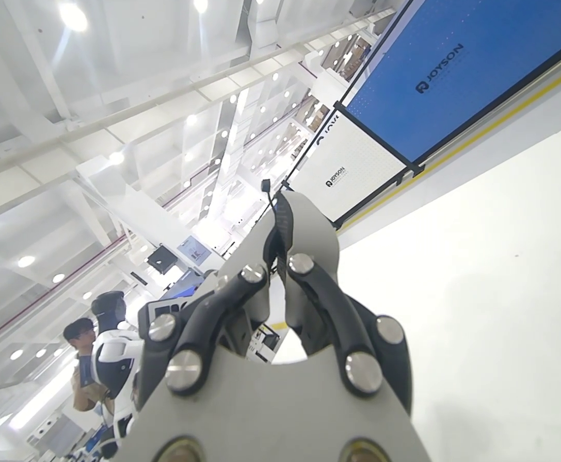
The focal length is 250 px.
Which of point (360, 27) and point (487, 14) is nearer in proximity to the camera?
point (487, 14)

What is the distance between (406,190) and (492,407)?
2315 mm

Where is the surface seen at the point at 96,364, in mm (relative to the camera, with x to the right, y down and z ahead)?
(-1149, 829, 1522)

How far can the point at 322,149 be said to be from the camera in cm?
265.4

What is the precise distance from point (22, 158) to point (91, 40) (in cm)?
196.8

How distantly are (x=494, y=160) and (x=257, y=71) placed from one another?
5.486 metres

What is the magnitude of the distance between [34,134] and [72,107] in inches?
27.06

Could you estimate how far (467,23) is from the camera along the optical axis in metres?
1.453

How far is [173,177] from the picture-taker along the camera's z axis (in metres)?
5.882

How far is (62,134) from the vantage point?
352.9cm

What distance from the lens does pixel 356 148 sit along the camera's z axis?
7.998 feet

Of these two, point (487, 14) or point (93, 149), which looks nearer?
point (487, 14)

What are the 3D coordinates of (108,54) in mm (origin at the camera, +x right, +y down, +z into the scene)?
(-2675, -2779, 3407)

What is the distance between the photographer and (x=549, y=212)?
26.7cm

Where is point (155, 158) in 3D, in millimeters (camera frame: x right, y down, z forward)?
(-2717, -1637, 5008)

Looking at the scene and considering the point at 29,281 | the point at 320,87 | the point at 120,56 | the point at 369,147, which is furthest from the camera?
the point at 320,87

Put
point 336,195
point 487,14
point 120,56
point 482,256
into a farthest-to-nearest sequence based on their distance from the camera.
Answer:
point 120,56
point 336,195
point 487,14
point 482,256

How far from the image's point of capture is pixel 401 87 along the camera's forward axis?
1.882m

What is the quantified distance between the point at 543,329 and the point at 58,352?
296.43 inches

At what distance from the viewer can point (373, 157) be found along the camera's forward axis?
2412mm

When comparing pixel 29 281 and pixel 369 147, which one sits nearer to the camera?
pixel 369 147

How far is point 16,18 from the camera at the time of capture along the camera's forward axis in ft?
8.184

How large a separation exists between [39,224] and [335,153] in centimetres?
510.4
